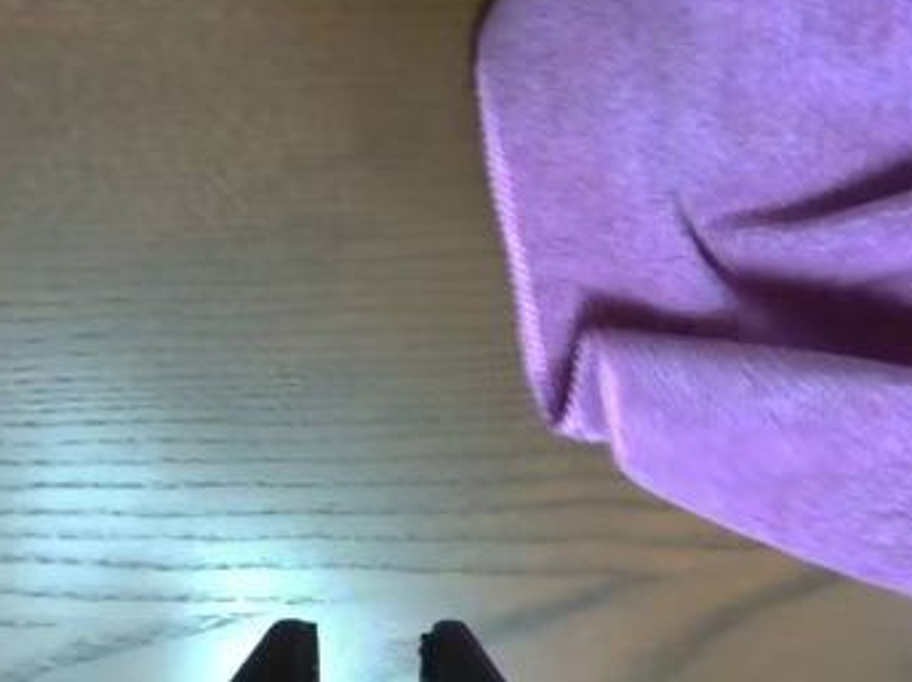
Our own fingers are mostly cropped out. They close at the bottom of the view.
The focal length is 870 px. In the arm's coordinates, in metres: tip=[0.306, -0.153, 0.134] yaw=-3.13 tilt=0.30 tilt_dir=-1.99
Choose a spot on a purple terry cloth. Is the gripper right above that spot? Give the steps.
Purple terry cloth: at (844, 78)
Spot straight below the gripper: (290, 380)
Gap right in the picture: about 0.147 m
Gap up in the picture: about 0.082 m
Picture right, in the arm's axes = (cos(yaw), sin(yaw)) = (cos(-3.13), sin(-3.13)) = (-1.000, -0.012)
Picture up, in the arm's axes = (-sin(yaw), cos(yaw)) = (0.012, -1.000)
Move = gap right * picture right + gap up * picture up = 0.147 * (-1.000, -0.012) + 0.082 * (0.012, -1.000) = (-0.146, -0.084) m
New position = tip + move = (0.306, -0.153) + (-0.146, -0.084) = (0.160, -0.237) m
Distance to move = sqrt((-0.146)^2 + (-0.084)^2) = 0.168 m
Lined up (within 0.02 m)? 0.168 >= 0.02, so no
